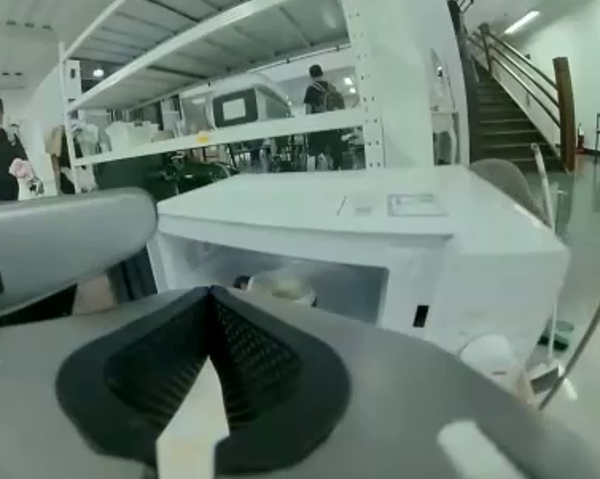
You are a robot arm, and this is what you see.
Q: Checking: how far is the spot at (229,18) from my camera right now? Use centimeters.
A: 56.2 cm
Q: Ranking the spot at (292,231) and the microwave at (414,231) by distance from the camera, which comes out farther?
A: the spot at (292,231)
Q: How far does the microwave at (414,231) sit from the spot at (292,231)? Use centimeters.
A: 9.7 cm
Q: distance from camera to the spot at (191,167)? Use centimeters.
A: 116.3 cm
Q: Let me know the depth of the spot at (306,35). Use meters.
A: 0.882 m
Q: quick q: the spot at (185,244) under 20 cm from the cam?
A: no
